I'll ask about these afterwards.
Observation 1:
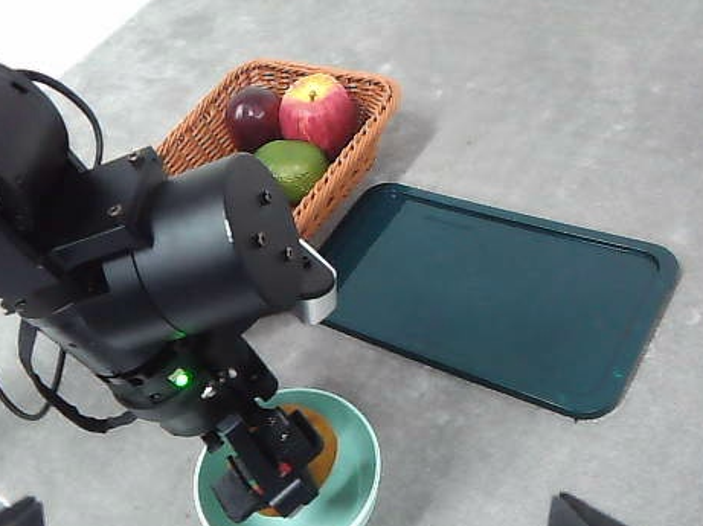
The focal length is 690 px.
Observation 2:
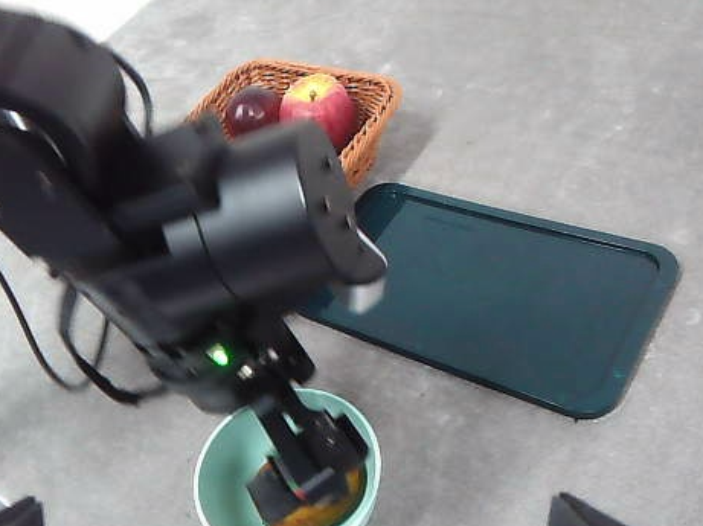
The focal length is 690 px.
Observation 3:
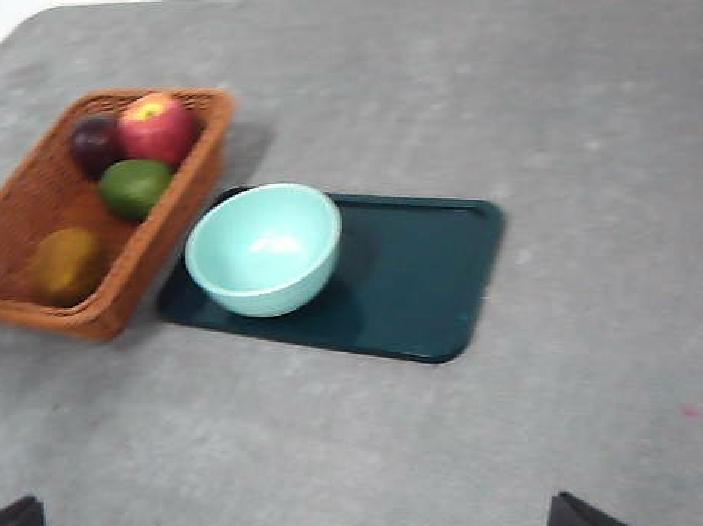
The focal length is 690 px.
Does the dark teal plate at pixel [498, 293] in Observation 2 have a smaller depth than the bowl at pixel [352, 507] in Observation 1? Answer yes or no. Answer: No
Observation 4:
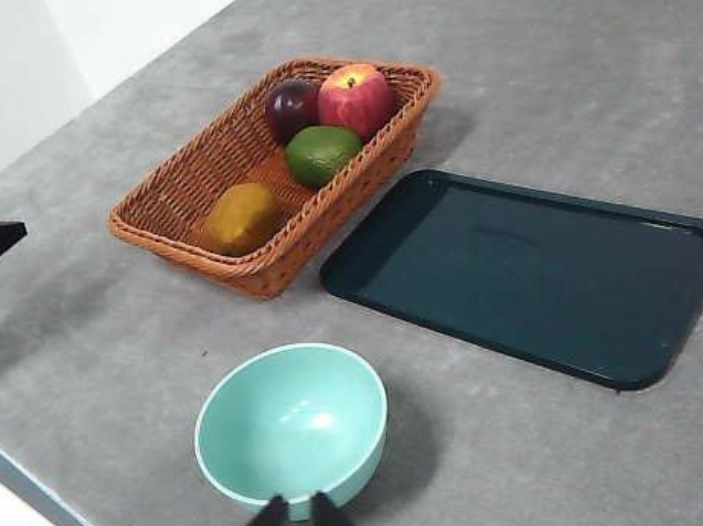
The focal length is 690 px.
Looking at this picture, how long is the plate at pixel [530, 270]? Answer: 0.271 m
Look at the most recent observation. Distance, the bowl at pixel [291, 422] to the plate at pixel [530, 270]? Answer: 0.213 m
